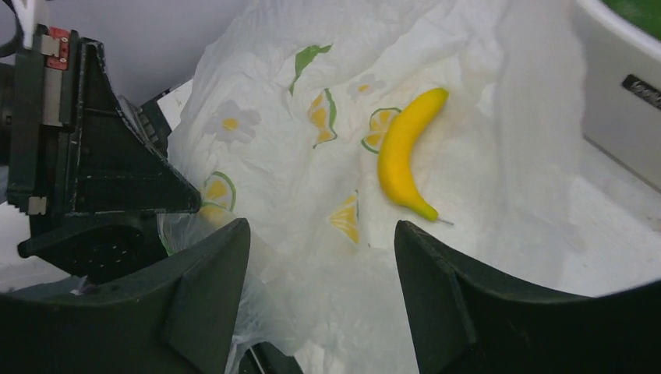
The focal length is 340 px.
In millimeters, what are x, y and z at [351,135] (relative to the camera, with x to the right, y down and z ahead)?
(29, -63, 419)

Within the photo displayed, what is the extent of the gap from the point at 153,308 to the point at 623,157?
1.381ft

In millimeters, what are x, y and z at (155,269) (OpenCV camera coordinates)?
(-46, 22, 90)

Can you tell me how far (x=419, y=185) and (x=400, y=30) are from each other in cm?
24.4

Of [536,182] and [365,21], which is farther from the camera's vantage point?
[365,21]

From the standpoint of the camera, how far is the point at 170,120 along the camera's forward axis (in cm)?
48.9

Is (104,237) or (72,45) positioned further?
(104,237)

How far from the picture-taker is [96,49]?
183 mm

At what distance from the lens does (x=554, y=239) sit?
0.32m

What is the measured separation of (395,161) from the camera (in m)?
0.36

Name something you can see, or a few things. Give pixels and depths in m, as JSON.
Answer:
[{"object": "banana", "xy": [404, 156], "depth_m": 0.366}]

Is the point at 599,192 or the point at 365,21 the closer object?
the point at 599,192

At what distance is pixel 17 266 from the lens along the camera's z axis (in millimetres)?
255

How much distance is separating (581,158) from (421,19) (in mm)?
280

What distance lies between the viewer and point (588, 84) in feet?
1.01

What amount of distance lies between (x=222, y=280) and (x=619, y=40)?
1.054 ft

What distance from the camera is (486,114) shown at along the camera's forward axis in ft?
1.30

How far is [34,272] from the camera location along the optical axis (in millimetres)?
265
